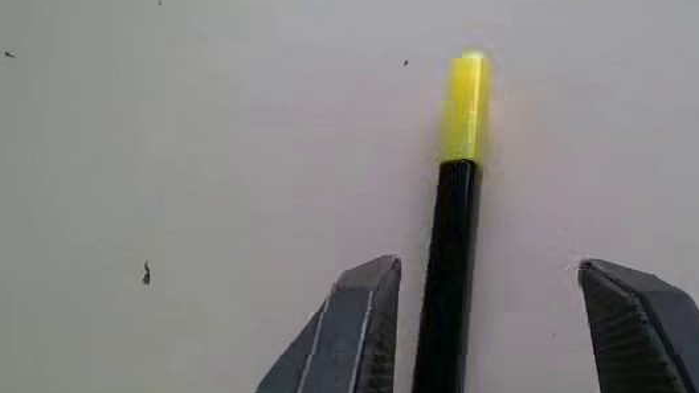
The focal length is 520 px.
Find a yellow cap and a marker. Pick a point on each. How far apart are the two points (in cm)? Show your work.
Yellow cap: pixel (466, 110), depth ≈ 13.5 cm
Marker: pixel (440, 356), depth ≈ 12.0 cm
Gap across the image ≈ 6.1 cm
Depth gap = 13.5 − 12.0 = 1.5 cm
Total distance = √(gap across the image² + depth gap²) = √(6.1² + 1.5²) = 6.3 cm
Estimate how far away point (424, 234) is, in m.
0.14
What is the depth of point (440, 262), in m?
0.13
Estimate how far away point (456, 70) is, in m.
0.14
